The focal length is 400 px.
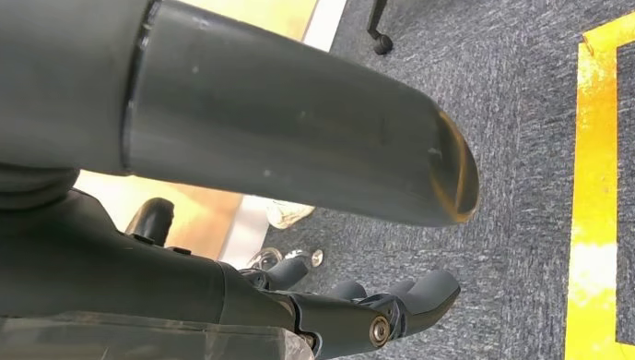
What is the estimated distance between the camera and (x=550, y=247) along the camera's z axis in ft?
1.55

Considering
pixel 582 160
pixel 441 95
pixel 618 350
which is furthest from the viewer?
pixel 441 95

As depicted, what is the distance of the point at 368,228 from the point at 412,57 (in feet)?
1.38

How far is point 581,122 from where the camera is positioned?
19.70 inches

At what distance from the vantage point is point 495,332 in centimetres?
49.3

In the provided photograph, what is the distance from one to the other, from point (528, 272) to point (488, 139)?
231 millimetres

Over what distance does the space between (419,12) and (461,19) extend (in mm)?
178

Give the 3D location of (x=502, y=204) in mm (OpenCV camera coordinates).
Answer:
(270, 36, 558)

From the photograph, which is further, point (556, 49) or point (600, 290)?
point (556, 49)

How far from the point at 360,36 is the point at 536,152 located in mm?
795

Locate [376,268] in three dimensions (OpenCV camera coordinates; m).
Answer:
(0.113, 0.166, 0.741)

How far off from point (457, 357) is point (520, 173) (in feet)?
0.90

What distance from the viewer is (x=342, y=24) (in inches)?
54.84

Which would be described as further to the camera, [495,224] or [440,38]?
[440,38]

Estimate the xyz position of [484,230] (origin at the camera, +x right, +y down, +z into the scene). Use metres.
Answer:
(0.247, 0.074, 0.568)

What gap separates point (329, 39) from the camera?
143.4cm

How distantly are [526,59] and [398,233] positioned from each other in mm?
367

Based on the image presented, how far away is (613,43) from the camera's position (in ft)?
1.65

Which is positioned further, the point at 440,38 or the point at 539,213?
the point at 440,38

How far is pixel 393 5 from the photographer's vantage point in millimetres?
1106

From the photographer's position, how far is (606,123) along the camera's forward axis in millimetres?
471

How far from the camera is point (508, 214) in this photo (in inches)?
21.40

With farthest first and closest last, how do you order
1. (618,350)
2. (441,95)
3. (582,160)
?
(441,95) → (582,160) → (618,350)
